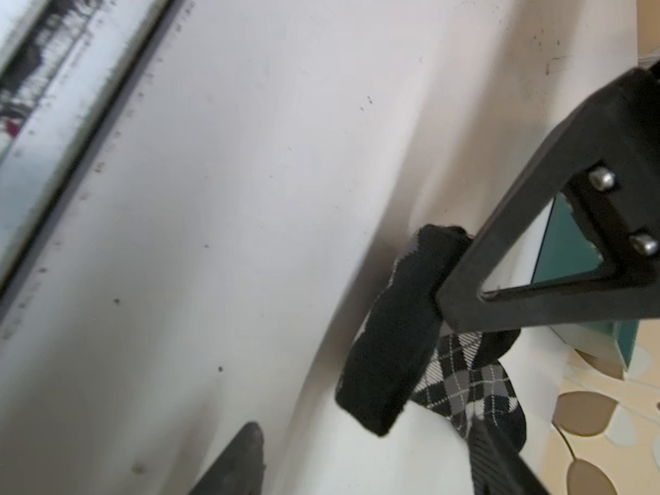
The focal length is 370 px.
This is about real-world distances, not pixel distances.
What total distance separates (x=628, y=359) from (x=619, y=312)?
566 mm

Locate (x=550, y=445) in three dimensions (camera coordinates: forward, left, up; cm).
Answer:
(59.2, -37.6, -31.4)

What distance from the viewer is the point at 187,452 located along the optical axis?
139mm

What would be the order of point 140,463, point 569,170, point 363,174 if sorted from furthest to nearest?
point 363,174, point 140,463, point 569,170

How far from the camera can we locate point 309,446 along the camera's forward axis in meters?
0.182

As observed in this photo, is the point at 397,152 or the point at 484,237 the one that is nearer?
the point at 484,237

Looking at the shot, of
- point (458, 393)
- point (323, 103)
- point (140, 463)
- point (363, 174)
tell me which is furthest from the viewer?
point (458, 393)

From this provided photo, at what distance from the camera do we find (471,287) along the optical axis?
0.122 meters

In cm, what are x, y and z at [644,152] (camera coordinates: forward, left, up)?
(8.8, -8.4, 2.4)

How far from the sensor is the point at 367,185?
176mm

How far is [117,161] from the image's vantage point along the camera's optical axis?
0.108 m

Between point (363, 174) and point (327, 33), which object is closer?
point (327, 33)

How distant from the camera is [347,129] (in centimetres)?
16.1

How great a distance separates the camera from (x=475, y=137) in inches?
9.51

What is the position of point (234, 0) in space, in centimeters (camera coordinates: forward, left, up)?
(11.9, 3.0, 7.5)

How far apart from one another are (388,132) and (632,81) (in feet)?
0.343

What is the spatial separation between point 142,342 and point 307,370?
0.074 meters

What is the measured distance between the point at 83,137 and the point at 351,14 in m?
0.109

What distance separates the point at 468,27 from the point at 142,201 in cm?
20.5

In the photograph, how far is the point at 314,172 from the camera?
15.3cm

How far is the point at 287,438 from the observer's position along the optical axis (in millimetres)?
171

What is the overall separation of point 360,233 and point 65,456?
127 mm

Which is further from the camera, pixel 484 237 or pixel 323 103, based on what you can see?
pixel 323 103
